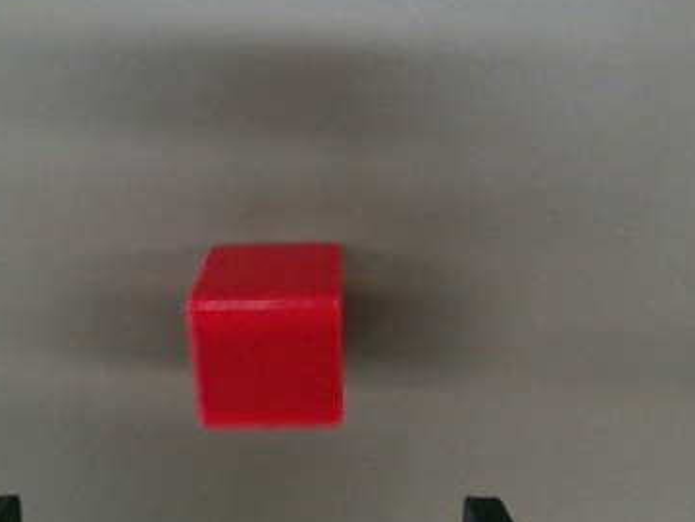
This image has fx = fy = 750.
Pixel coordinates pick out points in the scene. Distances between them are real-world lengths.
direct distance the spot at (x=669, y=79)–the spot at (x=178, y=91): 168 millimeters.
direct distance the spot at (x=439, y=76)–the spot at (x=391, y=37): 21 millimeters.
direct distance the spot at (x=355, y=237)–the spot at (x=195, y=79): 81 millimeters.
